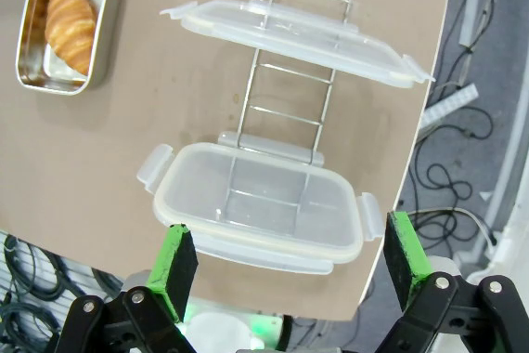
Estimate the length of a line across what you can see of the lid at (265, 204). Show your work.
Real size ≈ 18.5 cm
Opposite edges: (161, 181), (360, 225)
Size in pixels = √((360 - 161)² + (225 - 181)²) = 204 px
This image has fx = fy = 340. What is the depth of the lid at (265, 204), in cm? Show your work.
Distance = focal length · real size / size in pixels = 340 · 18.5 / 204 = 30.8 cm
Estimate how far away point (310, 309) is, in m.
0.45
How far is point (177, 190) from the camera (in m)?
0.28
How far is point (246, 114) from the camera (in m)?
0.39
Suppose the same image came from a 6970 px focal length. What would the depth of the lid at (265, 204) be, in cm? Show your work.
Distance = focal length · real size / size in pixels = 6970 · 18.5 / 204 = 632.1 cm
